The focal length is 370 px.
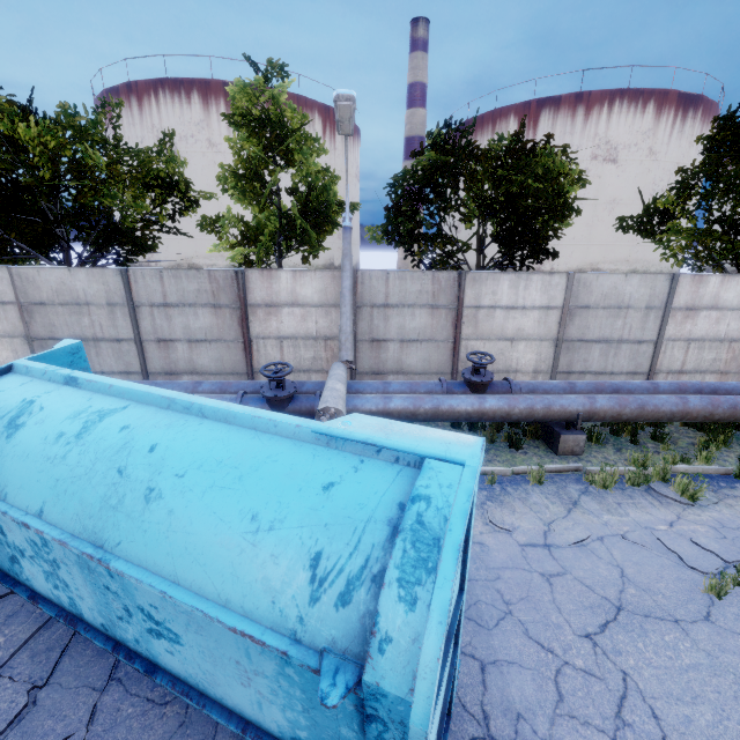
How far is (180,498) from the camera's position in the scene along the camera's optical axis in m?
2.76

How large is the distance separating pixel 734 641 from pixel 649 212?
15243mm

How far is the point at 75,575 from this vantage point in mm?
3262

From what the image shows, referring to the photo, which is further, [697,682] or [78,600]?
[697,682]

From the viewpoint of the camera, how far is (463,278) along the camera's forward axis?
386 inches

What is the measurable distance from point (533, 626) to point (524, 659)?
46 cm

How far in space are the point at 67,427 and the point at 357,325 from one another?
7.32 m

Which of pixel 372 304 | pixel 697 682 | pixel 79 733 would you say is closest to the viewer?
pixel 79 733

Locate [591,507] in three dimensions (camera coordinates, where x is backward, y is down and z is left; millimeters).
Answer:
(-6461, 2393, -3866)

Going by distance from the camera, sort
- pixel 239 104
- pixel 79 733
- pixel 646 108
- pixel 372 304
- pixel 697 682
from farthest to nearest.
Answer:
pixel 646 108, pixel 239 104, pixel 372 304, pixel 697 682, pixel 79 733

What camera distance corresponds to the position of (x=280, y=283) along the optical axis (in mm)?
9750

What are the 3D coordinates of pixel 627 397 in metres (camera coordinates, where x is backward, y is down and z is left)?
(-7.96, 0.58, -5.54)

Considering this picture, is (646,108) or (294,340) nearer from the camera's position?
(294,340)

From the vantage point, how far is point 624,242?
226 ft

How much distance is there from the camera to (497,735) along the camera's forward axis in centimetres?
338

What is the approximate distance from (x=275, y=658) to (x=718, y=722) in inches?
170

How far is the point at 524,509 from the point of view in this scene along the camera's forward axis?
6.38m

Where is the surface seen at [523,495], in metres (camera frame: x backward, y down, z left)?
(-6.75, 2.29, -2.79)

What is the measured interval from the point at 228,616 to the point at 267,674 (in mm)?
556

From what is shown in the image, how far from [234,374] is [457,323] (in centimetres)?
639

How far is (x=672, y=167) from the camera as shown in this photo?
66.3m

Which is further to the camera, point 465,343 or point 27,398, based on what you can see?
point 465,343

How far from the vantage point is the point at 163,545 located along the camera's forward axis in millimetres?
2639
